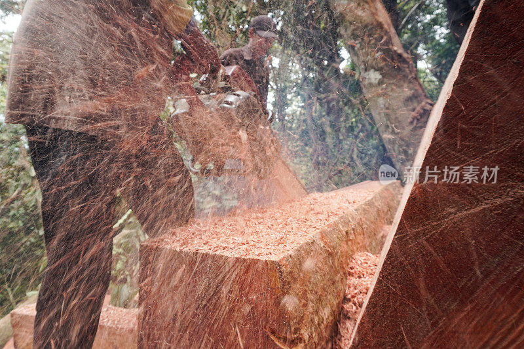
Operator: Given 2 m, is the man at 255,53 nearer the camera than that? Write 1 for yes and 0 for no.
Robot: 0
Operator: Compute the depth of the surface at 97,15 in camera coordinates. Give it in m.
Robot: About 1.469 m.
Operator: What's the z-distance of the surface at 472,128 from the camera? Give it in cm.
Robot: Its depth is about 98.9 cm.
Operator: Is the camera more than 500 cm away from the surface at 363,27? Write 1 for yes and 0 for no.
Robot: 0
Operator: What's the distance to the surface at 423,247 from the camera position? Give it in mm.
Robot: It's about 1073 mm away.
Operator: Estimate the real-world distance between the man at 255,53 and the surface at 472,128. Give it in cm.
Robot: Around 178.5 cm.
